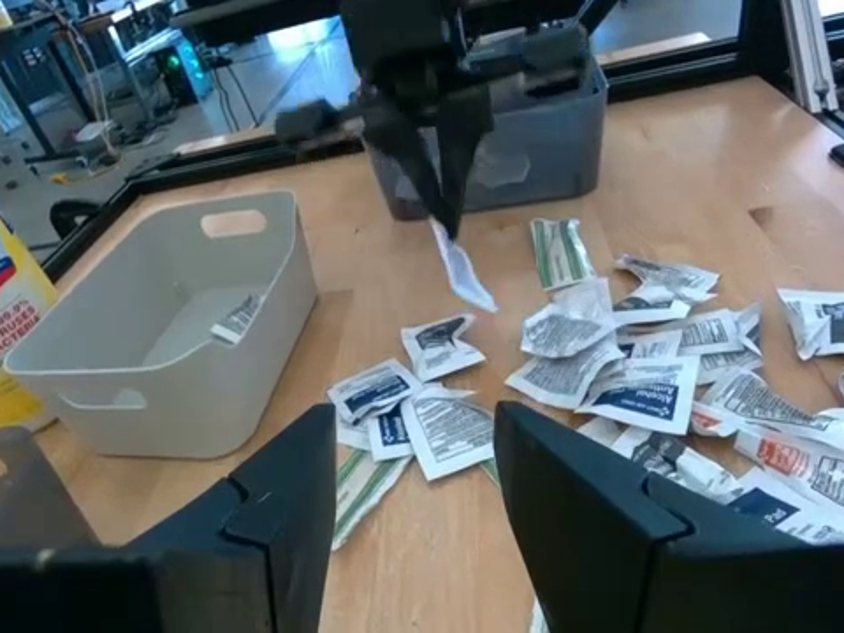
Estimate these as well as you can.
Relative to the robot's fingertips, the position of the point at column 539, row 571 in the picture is lower.
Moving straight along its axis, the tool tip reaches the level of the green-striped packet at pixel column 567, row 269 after 28 cm.
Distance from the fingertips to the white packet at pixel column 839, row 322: 29 cm.
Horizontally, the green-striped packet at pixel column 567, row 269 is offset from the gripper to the right.
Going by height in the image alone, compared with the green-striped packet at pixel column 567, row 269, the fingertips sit lower.
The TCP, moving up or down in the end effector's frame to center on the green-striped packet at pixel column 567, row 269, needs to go 4 cm down.
